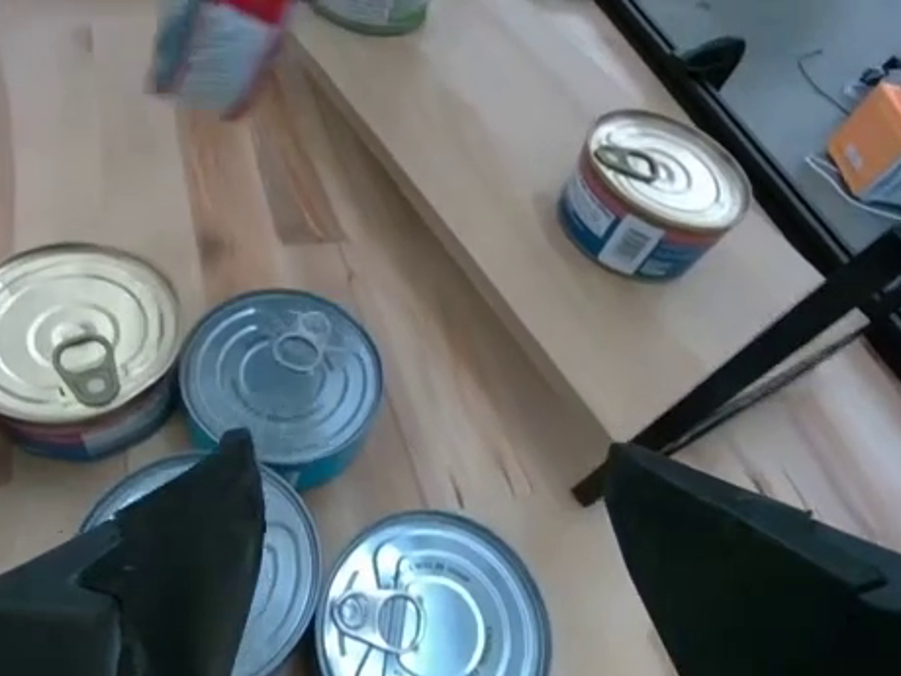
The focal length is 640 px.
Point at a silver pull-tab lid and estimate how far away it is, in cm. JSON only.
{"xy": [91, 381], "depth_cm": 23.8}
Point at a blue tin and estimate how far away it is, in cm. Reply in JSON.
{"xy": [283, 379], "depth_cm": 26.8}
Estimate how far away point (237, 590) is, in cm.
9.3
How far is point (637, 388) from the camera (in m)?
0.284
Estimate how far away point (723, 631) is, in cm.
7.8
